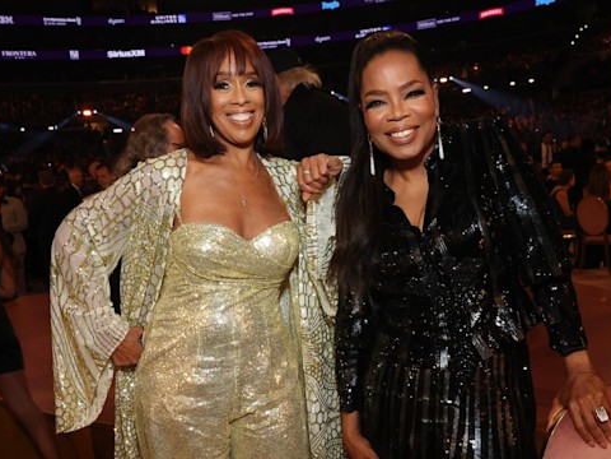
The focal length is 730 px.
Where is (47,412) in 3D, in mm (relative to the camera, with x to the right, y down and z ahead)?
(-1397, 990, 3988)

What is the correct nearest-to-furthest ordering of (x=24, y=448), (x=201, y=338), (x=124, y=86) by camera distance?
(x=201, y=338)
(x=24, y=448)
(x=124, y=86)

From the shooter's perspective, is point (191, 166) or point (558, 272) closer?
point (558, 272)

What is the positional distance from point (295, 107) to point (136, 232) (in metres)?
1.80

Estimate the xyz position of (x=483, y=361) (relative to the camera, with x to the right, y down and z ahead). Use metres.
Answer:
(0.39, 0.29, 1.60)

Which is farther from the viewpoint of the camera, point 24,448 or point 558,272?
point 24,448

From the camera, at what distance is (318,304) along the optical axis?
2255mm

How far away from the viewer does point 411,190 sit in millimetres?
1736

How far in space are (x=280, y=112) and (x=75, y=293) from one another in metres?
0.85

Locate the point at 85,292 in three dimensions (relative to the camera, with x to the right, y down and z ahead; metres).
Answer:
(-0.67, 0.19, 2.26)

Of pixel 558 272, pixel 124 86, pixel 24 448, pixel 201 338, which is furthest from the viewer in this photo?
pixel 124 86

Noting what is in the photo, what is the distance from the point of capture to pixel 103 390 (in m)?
2.35

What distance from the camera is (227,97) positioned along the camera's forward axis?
7.00 feet

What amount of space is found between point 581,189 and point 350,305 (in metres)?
8.86

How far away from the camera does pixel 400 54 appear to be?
1.64m

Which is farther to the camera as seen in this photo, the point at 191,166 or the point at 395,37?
the point at 191,166

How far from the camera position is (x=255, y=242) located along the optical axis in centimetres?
212

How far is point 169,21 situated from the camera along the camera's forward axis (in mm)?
30164

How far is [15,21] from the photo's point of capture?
2758cm

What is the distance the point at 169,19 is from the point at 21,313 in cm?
2522

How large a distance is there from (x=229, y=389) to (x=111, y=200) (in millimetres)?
661

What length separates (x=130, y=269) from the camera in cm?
225

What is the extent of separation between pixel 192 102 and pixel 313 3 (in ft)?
98.2
